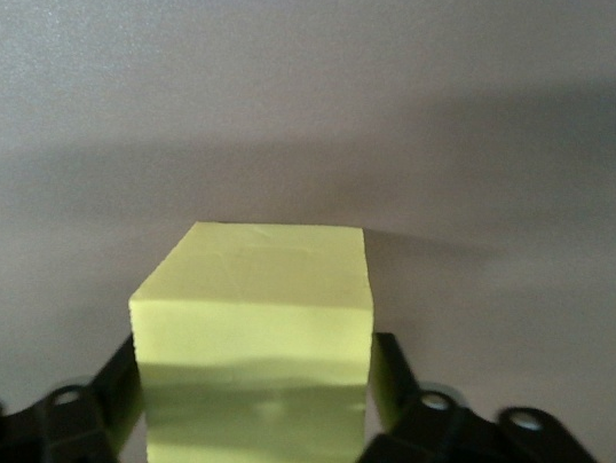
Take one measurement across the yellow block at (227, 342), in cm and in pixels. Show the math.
Physical size ~ 6.1 cm
Edges: (135, 342), (370, 342)
Apparent size = 370 - 135 = 235 px
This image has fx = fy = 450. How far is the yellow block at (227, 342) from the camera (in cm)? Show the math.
Distance = focal length * physical size / apparent size = 450 * 6.1 / 235 = 11.7 cm
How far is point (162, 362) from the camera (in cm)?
11.7
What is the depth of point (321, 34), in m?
0.15
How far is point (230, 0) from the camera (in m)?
0.15
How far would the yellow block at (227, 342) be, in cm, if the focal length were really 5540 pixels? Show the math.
Distance = focal length * physical size / apparent size = 5540 * 6.1 / 235 = 143.8 cm
